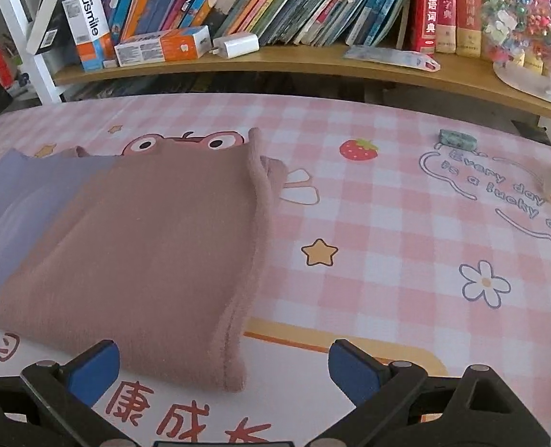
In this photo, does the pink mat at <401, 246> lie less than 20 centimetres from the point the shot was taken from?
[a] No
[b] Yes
a

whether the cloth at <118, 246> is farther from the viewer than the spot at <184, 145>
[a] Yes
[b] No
b

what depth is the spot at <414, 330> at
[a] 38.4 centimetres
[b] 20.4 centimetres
b

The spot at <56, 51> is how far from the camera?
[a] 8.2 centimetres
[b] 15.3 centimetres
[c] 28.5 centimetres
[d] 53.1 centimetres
d

